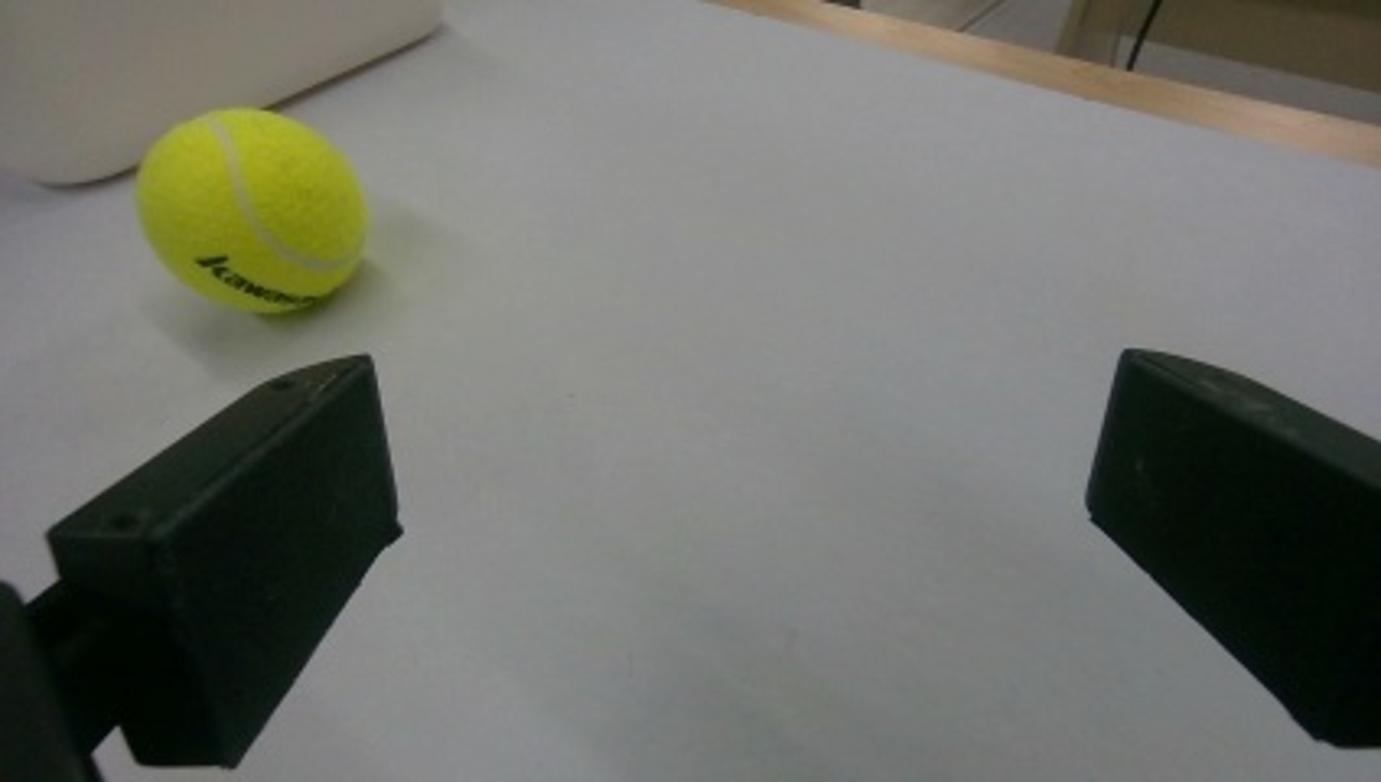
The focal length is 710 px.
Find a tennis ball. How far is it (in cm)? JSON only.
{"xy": [252, 210], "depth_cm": 21.4}
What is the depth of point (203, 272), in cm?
22.0
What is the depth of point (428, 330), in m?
0.251
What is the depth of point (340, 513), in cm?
7.9
